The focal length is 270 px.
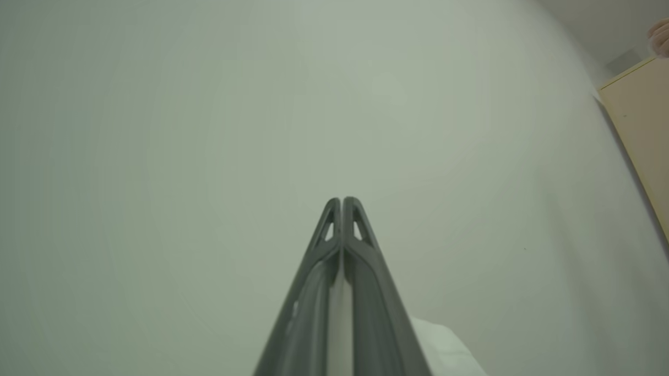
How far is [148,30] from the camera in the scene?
1.060 ft

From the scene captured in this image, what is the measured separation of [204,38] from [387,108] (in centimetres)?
28.1

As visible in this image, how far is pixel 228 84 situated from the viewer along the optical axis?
351 mm

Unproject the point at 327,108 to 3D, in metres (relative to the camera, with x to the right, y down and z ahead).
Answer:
(-0.009, -0.116, 0.396)

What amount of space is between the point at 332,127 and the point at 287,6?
223 mm

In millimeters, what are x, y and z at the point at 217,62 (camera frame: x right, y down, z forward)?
(-150, -162, 349)

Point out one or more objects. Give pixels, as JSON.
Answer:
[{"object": "wooden board", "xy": [651, 154]}]

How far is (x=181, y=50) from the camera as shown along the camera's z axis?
0.333 meters

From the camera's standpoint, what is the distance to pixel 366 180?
420 mm

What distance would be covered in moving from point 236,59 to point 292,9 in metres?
0.151

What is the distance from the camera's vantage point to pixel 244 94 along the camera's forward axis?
0.351m

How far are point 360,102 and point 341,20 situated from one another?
0.571 ft

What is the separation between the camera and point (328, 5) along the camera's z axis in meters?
0.479

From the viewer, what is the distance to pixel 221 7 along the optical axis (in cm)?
38.1

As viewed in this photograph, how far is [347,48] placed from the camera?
460 mm
